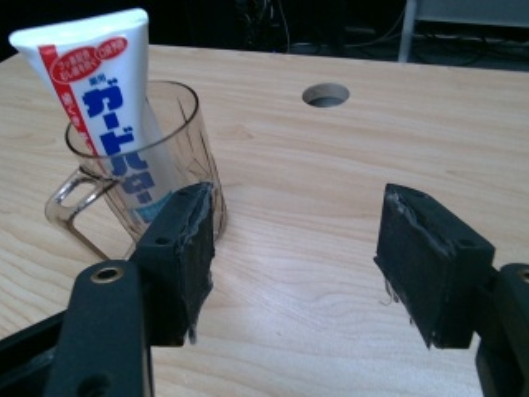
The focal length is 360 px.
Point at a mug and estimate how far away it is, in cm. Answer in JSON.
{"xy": [176, 157], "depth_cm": 19.4}
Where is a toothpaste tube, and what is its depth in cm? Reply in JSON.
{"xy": [86, 53], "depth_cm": 16.1}
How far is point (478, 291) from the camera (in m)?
0.070
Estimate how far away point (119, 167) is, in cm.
18.4
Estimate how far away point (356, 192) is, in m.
0.277
